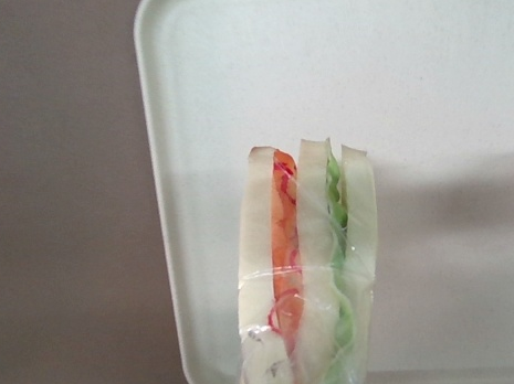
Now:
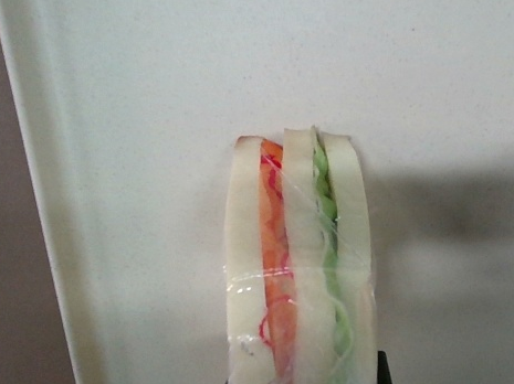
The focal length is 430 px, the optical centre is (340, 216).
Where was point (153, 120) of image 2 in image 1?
[238, 138]
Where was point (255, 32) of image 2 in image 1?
[313, 78]
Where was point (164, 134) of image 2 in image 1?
[245, 147]
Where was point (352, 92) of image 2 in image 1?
[378, 119]
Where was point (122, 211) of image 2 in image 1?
[212, 201]
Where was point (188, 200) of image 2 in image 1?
hidden
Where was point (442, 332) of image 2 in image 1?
[439, 288]
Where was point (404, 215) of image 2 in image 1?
[413, 205]
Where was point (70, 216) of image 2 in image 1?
[175, 205]
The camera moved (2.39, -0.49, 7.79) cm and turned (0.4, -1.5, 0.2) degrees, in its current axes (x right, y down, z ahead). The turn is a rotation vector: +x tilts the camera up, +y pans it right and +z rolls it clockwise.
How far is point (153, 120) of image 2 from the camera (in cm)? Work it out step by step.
Same point in image 1: (238, 138)
Lens distortion: small
With the camera's turn undone = (238, 138) rotated by (-0.4, 1.5, -0.2) degrees = (250, 142)
Parallax in x = 250 - 153 = 97 px
Pixels from centre = 250 - 340 = -90 px
Depth = (focal length * move right - pixels from centre * move ahead) / parallax = (430 * 2.39 - (-90) * 7.79) / 97 = (1027.7 - (-701.1)) / 97 = 1728.8 / 97 = 17.8 cm
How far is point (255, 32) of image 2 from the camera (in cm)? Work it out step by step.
Same point in image 1: (313, 78)
Lens distortion: small
With the camera's turn undone = (313, 78) rotated by (-0.4, 1.5, -0.2) degrees = (324, 82)
Parallax in x = 324 - 255 = 69 px
Pixels from centre = 324 - 340 = -16 px
Depth = (focal length * move right - pixels from centre * move ahead) / parallax = (430 * 2.39 - (-16) * 7.79) / 69 = (1027.7 - (-124.64)) / 69 = 1152.34 / 69 = 16.7 cm
